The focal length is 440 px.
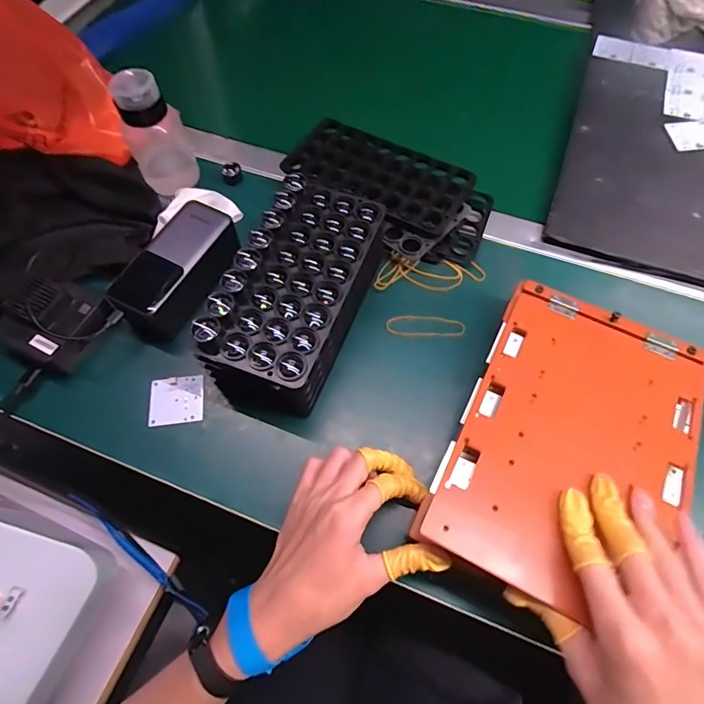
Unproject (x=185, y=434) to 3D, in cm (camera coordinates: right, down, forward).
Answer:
(-14.5, 7.1, 38.2)

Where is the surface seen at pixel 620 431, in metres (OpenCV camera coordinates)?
(0.204, 0.060, 0.332)

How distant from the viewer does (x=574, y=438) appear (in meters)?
0.329

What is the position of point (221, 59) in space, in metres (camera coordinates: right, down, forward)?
(-0.254, -0.571, 0.856)

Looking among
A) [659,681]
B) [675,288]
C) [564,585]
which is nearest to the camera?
[659,681]

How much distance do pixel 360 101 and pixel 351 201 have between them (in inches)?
22.91

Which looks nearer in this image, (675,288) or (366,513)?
(366,513)

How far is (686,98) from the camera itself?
52.7 cm

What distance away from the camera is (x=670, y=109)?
0.518 meters

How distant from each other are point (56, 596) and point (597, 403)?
519 mm

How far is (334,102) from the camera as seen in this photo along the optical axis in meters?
0.873

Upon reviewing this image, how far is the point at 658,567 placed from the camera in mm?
258

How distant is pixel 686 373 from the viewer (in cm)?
35.8

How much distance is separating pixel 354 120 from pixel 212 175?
1.664 feet

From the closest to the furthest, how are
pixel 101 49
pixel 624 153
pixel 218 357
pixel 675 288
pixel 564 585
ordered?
pixel 564 585
pixel 218 357
pixel 675 288
pixel 624 153
pixel 101 49

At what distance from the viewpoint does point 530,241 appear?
470 mm

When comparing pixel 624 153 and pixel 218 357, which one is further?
pixel 624 153

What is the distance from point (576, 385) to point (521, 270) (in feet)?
0.494

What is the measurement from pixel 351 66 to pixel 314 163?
18.03 inches

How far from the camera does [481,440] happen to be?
0.325 m

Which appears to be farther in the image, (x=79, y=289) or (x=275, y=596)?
(x=79, y=289)

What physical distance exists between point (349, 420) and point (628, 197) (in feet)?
1.268

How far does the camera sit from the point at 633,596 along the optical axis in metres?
0.245
